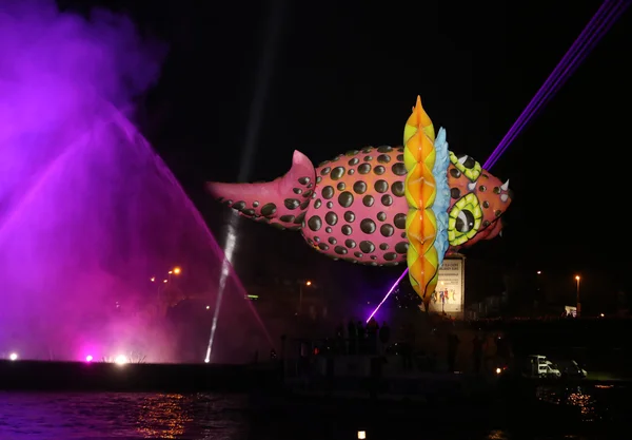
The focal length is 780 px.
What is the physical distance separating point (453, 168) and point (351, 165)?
2.20 m

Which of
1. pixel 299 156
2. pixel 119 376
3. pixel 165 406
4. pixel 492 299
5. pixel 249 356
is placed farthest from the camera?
pixel 492 299

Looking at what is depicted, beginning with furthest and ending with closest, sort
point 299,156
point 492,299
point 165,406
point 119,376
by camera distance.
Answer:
point 492,299
point 119,376
point 165,406
point 299,156

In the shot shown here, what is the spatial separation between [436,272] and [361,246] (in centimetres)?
164

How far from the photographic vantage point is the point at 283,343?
29.3 metres

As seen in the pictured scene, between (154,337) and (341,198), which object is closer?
(341,198)

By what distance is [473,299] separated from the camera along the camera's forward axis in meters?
76.1

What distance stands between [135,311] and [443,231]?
30419mm

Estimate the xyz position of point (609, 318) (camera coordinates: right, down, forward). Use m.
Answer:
(20.52, 6.85, 54.72)

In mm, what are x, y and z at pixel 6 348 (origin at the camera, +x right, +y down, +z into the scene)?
(-14650, 6090, 37062)

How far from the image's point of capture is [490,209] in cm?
1723

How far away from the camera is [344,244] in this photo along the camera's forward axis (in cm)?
1677

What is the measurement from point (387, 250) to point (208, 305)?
36385mm

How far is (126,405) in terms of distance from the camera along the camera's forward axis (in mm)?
22875

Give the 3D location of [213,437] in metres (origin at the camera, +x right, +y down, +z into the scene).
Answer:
(-2.20, 4.66, 16.78)

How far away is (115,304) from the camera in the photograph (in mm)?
42094

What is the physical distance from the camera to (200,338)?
4534 centimetres

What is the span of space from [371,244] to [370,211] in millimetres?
712

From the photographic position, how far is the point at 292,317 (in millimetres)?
50938

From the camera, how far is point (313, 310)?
6612 centimetres

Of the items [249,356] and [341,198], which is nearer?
[341,198]

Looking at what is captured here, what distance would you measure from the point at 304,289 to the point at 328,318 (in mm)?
11723
